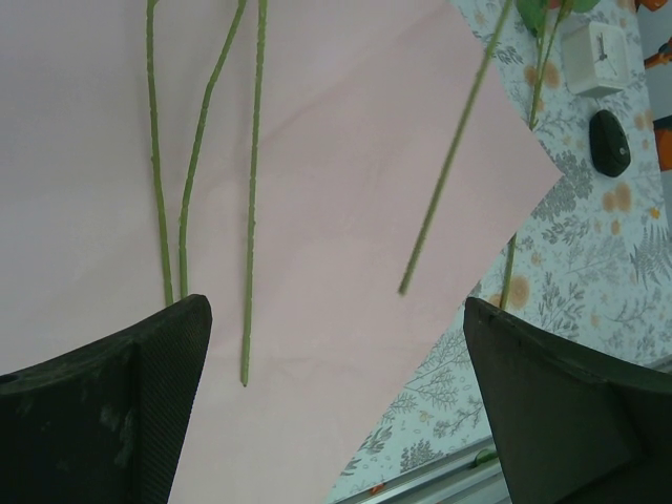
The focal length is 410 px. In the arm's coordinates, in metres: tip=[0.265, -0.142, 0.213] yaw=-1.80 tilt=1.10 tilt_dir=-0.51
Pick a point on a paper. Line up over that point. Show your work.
Paper: pixel (368, 79)
Where the gripper would land: (218, 311)
Offset right in the picture: about 0.134 m
Offset up in the picture: about 0.231 m
Picture right, in the arm's axes = (cos(yaw), sin(yaw)) = (cos(-1.80), sin(-1.80)) = (-0.227, -0.974)
Picture up, in the arm's axes = (-sin(yaw), cos(yaw)) = (0.974, -0.227)
Move = offset right * picture right + offset up * picture up = 0.134 * (-0.227, -0.974) + 0.231 * (0.974, -0.227) = (0.195, -0.183) m
Target = tip + move = (0.265, -0.142) + (0.195, -0.183) = (0.460, -0.325) m
Distance to move = sqrt(0.195^2 + (-0.183)^2) = 0.267 m
Lined up before the move (within 0.02 m)? 0.267 >= 0.02, so no
